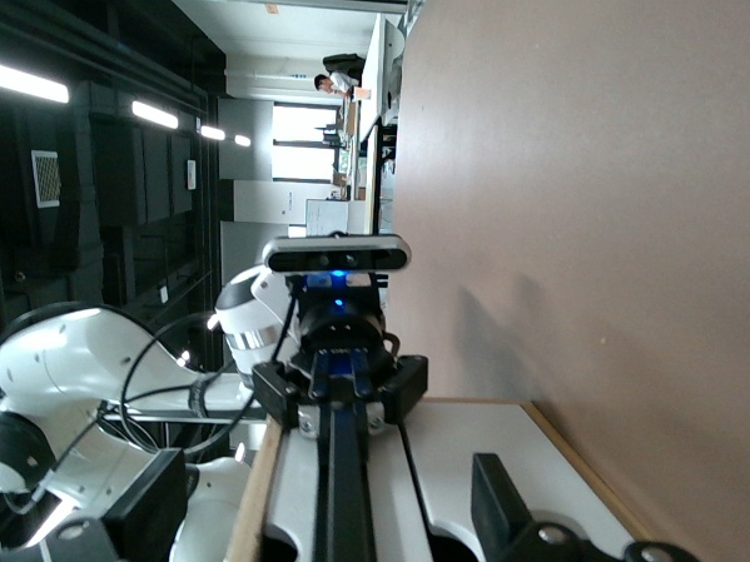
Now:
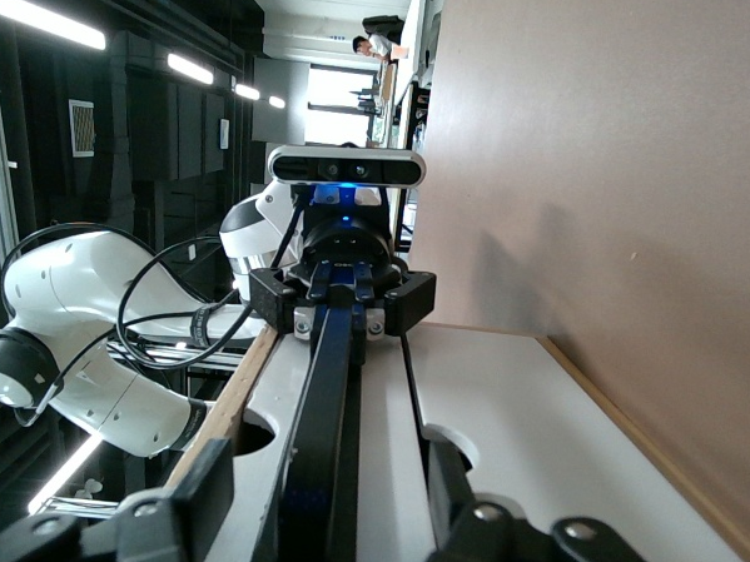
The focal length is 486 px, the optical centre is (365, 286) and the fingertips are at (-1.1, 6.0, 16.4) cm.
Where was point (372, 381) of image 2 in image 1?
[377, 477]
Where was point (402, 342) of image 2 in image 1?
[400, 428]
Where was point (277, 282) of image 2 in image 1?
[280, 379]
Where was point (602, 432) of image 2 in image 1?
[591, 512]
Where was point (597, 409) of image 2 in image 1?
[584, 485]
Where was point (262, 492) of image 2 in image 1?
out of view
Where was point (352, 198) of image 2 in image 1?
[343, 281]
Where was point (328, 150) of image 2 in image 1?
[318, 243]
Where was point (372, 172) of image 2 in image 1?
[361, 260]
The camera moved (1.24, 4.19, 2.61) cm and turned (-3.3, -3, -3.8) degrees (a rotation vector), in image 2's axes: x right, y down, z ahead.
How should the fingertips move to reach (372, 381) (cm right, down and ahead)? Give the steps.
Match in image 1: (377, 477)
Lens distortion: small
Corrected for the turn = (377, 477) rotated by (3.3, 3, 3.8) degrees = (390, 447)
Shift in y = 447 - 381 = 66 px
Pixels from centre = 447 - 286 = 161 px
Depth = (focal length · move down - pixels from centre · move ahead) / shift = (486 · 4.19 - 161 · 2.61) / 66 = (2036.34 - 420.21) / 66 = 1616.13 / 66 = 24.5 cm
Right of the camera = (x - centre x) · depth / focal length = (372 - 365) · 24.5 / 486 = 0.4 cm
Down from the camera = (y - centre y) · depth / focal length = (381 - 286) · 24.5 / 486 = 4.8 cm
From the fingertips = (right, down, depth) - fingertips = (0.4, 4.8, 24.5) - (-1.1, 6.0, 16.4) = (1.5, -1.2, 8.1) cm
Is that point where the fingertips would close? no
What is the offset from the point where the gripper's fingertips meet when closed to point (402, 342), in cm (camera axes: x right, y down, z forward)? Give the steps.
Match in image 1: (400, 428)
Lens distortion: small
Corrected for the turn = (400, 428) rotated by (3.3, 3, 3.8) degrees = (416, 401)
Shift in y = 401 - 342 = 59 px
Pixels from centre = 401 - 286 = 115 px
Depth = (focal length · move down - pixels from centre · move ahead) / shift = (486 · 4.19 - 115 · 2.61) / 59 = (2036.34 - 300.15) / 59 = 1736.19 / 59 = 29.4 cm
Right of the camera = (x - centre x) · depth / focal length = (402 - 365) · 29.4 / 486 = 2.2 cm
Down from the camera = (y - centre y) · depth / focal length = (342 - 286) · 29.4 / 486 = 3.4 cm
From the fingertips = (right, down, depth) - fingertips = (2.2, 3.4, 29.4) - (-1.1, 6.0, 16.4) = (3.3, -2.6, 13.0) cm
Is that point where the fingertips would close? no
